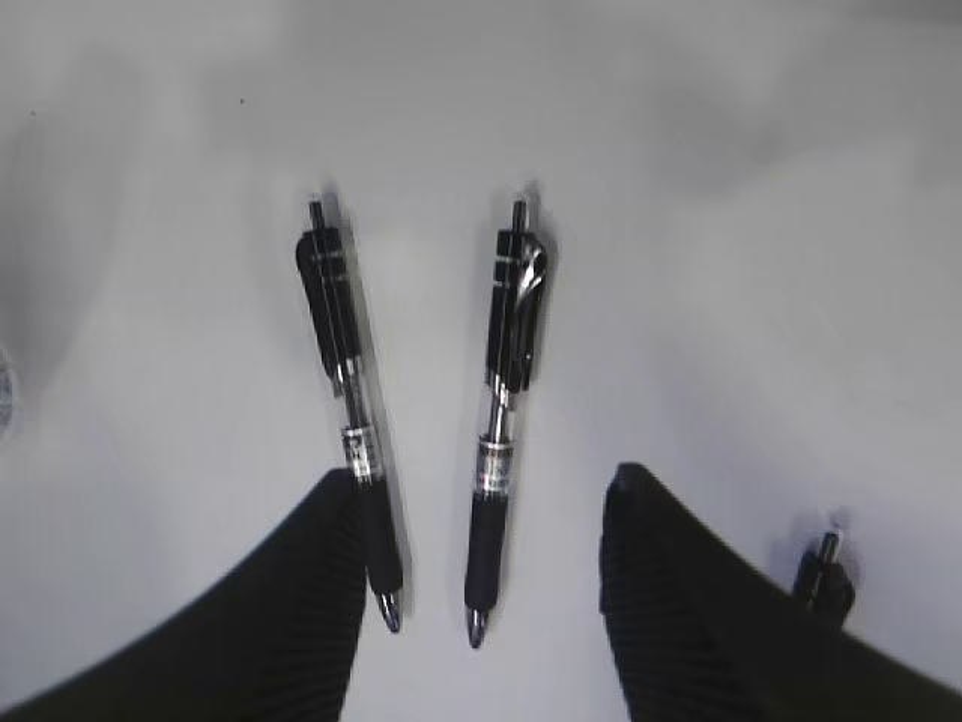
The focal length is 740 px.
The approach depth from the fingertips to the pen located at (322, 263) is about 127 mm.
To grasp the pen located at (322, 263), the jaws have to slide left.
